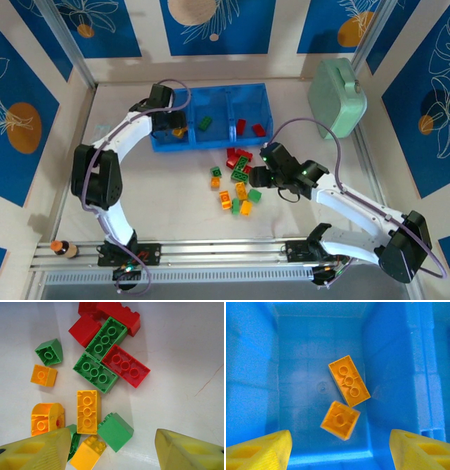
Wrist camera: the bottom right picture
> What's the grasp width for the small square orange brick at pixel (340, 420)? [centimetres] Answer in JSON.
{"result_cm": 3.4}
> Checking: how far is the small square orange brick at pixel (340, 420) from my camera right now? [centimetres] Answer in JSON.
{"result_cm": 15.7}
